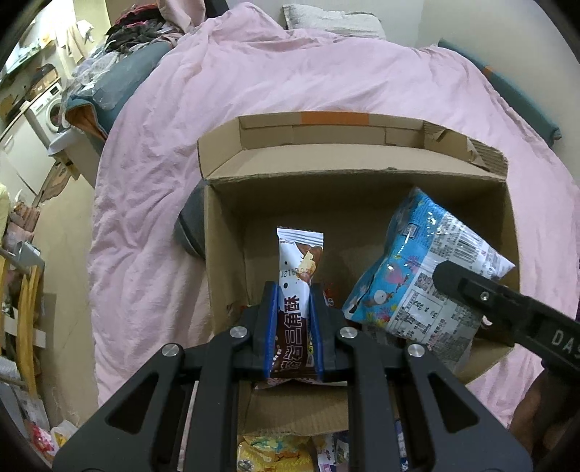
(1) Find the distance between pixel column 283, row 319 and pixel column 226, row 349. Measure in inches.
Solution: Best guess: 1.7 in.
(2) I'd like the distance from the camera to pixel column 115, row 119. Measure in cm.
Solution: The depth is 25.4 cm.
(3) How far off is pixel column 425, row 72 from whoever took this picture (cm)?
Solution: Around 57.5 cm.
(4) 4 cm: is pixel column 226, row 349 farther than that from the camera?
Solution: yes
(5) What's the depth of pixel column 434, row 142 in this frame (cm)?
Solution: Roughly 26.4 cm.
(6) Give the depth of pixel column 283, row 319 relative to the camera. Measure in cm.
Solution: 10.6 cm or so.
